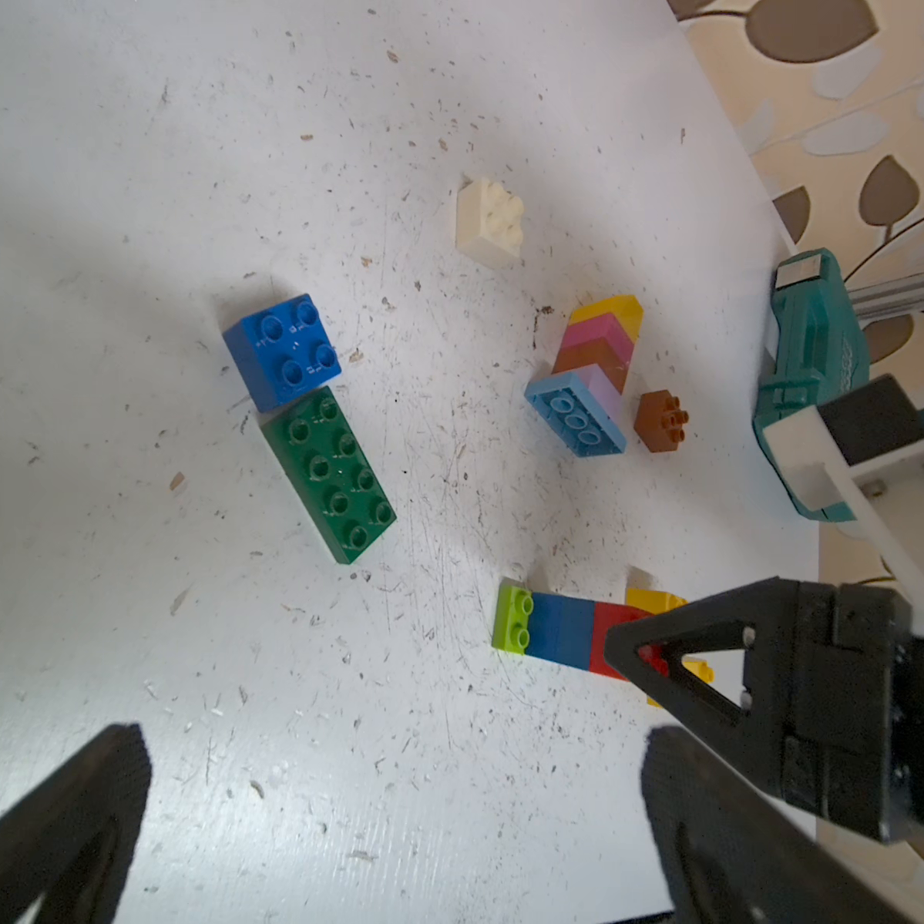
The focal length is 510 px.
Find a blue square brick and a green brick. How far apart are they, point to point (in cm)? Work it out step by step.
Blue square brick: at (560, 623), depth: about 26.9 cm
Green brick: at (314, 440), depth: about 20.5 cm
Offset across the image: about 14.7 cm
Depth offset = 26.9 - 20.5 = 6.4 cm
Distance = sqrt(offset across the image^2 + depth offset^2) = sqrt(14.7^2 + 6.4^2) = 16.0 cm
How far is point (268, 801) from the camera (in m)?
0.194
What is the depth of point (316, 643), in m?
0.210
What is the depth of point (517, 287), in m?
0.309
